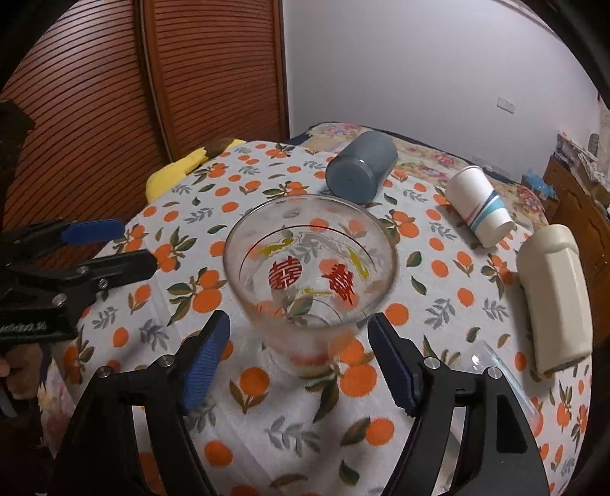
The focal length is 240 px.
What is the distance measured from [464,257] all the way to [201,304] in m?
0.274

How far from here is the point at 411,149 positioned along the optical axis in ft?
3.425

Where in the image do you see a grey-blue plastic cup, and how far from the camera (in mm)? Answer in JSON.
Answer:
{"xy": [360, 170], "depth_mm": 238}

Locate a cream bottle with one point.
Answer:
(555,294)

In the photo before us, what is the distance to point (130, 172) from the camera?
57.7 cm

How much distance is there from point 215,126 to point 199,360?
3.268 feet

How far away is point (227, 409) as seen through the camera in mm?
132

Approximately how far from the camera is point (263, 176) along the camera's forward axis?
12.65 inches

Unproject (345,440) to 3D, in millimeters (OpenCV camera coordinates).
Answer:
(31, 122, 116)

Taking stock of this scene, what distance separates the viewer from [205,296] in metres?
0.194

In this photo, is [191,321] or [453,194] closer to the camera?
[191,321]

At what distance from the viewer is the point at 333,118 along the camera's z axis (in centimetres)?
190.4

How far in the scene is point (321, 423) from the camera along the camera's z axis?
4.95 inches

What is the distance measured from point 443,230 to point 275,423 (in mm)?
264

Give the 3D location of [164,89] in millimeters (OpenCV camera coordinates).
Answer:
(-428, -528, 523)

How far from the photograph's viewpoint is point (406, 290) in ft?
0.634

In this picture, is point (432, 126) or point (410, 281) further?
point (432, 126)

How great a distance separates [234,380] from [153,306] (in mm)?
105
